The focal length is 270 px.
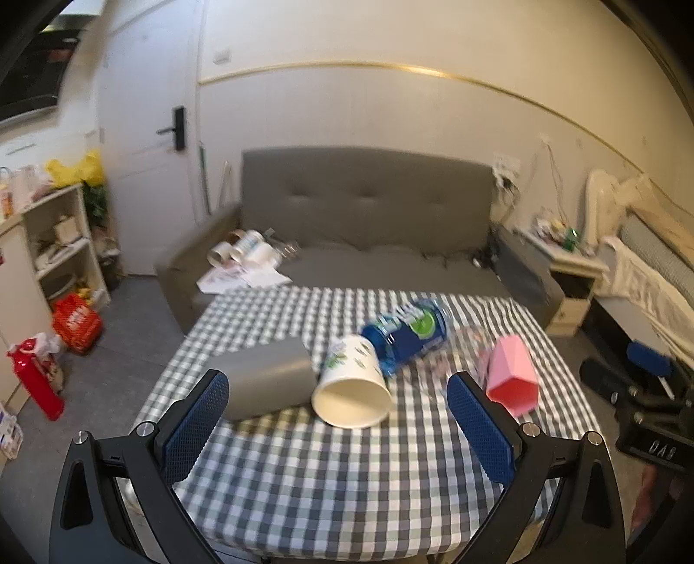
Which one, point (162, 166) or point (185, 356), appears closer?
point (185, 356)

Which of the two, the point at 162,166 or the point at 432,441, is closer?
the point at 432,441

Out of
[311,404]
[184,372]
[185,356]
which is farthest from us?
[185,356]

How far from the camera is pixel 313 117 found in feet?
3.327

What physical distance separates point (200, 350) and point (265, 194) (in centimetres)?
96.3

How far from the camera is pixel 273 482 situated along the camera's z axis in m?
0.190

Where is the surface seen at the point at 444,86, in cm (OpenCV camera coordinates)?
(49.0, -96.1, 86.6)

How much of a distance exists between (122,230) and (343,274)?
1.634 metres

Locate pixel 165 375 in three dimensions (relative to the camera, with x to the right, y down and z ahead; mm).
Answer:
(-222, 101, 282)

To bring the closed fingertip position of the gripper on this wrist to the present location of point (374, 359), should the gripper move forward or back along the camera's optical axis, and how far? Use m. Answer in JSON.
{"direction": "forward", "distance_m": 0.134}

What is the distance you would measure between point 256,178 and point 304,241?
0.374m

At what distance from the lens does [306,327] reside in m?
0.382

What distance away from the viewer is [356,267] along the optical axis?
99.9 cm

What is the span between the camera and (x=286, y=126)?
1.045 m

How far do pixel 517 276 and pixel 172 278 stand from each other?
124.4 centimetres

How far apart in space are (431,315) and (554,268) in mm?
1035

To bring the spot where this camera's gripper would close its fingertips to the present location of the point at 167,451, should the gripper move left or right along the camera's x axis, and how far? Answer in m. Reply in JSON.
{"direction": "left", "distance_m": 0.049}

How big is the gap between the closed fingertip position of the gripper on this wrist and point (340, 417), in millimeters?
146

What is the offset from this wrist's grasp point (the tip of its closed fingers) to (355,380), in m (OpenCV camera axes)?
(0.016, 0.039, 0.097)

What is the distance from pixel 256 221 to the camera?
3.793 feet

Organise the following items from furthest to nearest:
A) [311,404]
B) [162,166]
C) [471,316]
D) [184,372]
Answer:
[162,166], [471,316], [184,372], [311,404]

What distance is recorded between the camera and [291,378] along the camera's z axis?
233 mm

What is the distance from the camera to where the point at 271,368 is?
230 millimetres

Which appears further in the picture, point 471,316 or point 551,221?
point 551,221

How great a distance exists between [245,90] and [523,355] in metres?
1.429

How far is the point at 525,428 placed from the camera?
0.203 feet

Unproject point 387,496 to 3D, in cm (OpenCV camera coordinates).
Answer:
(4.4, 17.4, 18.2)
